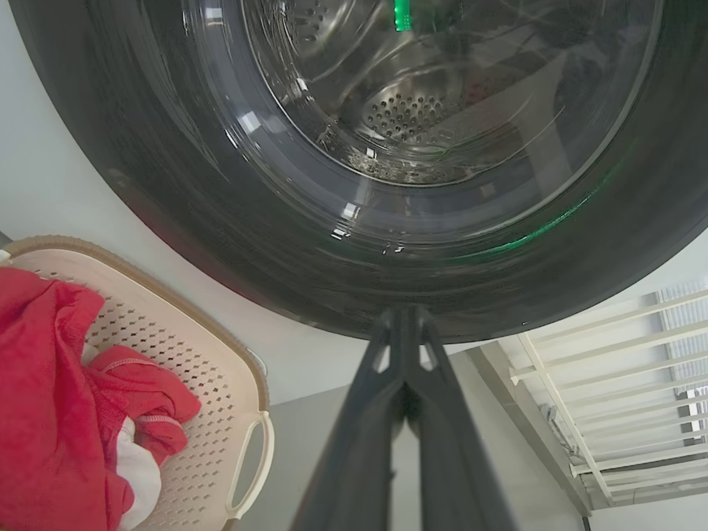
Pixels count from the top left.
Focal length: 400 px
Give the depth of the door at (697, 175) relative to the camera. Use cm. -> About 23.5cm from the camera.
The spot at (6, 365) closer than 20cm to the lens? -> no
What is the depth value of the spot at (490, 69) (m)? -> 0.289m.
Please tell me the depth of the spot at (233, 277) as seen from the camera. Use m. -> 0.363m, roughly.
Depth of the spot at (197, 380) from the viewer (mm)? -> It's 497mm away.
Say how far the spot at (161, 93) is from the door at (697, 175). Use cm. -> approx 36.8cm
